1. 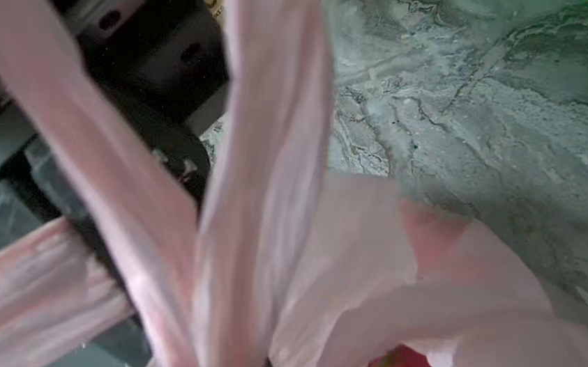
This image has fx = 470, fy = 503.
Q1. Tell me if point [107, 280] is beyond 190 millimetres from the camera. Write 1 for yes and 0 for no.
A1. 0

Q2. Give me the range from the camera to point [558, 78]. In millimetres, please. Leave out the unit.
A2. 345

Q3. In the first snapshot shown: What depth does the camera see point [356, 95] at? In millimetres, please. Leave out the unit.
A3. 428

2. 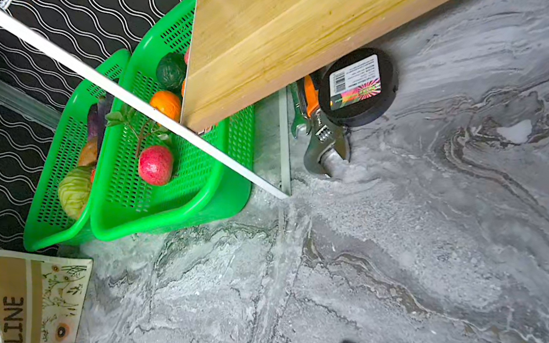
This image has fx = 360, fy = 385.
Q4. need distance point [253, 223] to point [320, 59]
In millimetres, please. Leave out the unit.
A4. 238

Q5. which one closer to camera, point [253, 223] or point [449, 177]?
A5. point [449, 177]

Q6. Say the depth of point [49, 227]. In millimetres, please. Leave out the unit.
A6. 655

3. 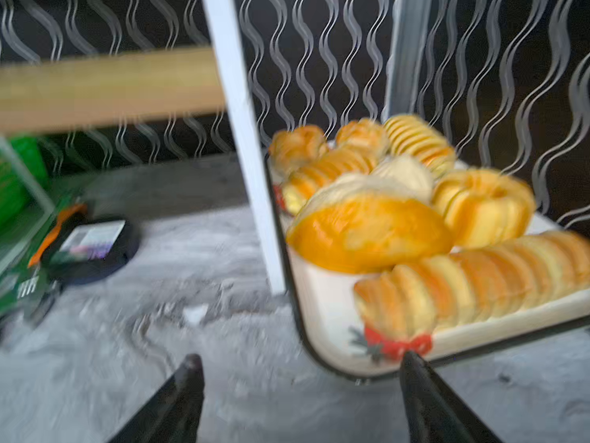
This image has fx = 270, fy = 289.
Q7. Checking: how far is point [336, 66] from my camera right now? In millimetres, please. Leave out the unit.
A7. 457

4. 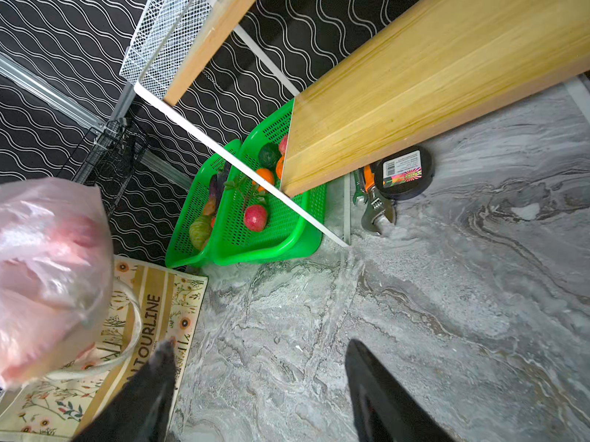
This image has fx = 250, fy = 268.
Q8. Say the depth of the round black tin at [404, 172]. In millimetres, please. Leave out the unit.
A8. 396

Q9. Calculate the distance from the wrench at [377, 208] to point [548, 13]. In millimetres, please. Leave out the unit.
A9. 248

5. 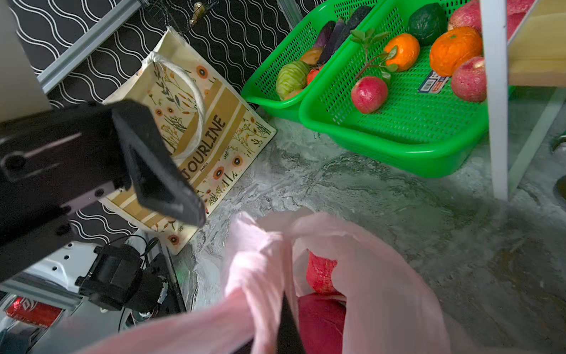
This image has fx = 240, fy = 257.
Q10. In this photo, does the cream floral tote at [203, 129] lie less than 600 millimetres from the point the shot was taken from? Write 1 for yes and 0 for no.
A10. 1

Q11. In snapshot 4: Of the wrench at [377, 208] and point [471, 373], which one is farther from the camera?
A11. wrench at [377, 208]

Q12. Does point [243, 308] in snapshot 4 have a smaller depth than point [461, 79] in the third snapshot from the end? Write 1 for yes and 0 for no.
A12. 0

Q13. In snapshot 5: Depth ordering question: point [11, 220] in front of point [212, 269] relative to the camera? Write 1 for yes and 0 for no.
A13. 1

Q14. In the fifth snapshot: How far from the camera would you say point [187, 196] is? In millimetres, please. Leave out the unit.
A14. 119

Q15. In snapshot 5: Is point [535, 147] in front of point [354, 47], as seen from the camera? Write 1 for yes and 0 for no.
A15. 1

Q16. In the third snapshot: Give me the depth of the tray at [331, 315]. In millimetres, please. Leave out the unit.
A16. 209

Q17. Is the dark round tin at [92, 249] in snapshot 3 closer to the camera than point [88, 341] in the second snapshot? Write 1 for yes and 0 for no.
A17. 1

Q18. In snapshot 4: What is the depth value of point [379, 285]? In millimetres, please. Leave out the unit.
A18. 368

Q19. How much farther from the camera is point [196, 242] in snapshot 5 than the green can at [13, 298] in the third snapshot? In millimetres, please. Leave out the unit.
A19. 272

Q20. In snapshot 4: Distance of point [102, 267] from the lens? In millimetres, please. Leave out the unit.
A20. 287

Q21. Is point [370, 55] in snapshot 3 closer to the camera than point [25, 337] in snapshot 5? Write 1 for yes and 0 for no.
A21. 1

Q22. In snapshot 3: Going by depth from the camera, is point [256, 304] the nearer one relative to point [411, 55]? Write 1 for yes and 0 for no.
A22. 1

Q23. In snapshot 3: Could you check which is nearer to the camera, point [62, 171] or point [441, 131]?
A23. point [441, 131]

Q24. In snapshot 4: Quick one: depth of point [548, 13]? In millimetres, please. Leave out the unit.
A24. 204

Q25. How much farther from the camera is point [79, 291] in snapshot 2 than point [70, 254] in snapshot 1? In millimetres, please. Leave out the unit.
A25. 506

